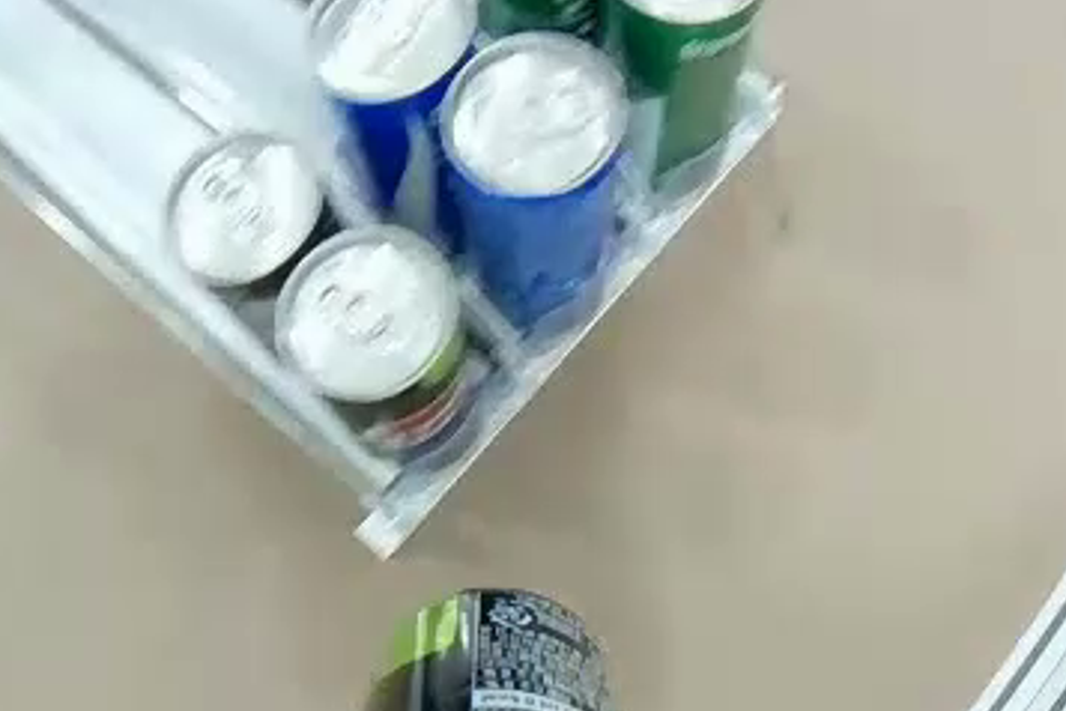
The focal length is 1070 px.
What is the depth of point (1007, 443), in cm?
41.5
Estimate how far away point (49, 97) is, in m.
0.463
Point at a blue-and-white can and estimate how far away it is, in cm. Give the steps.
Position in the image: (538, 106)
Edges: (455, 182), (619, 182)
Apparent span = 619 - 455 = 164 px
True span ≈ 4.9 cm
Depth = focal length * true span / apparent span = 1070 * 4.9 / 164 = 32.0 cm
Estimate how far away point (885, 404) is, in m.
0.421
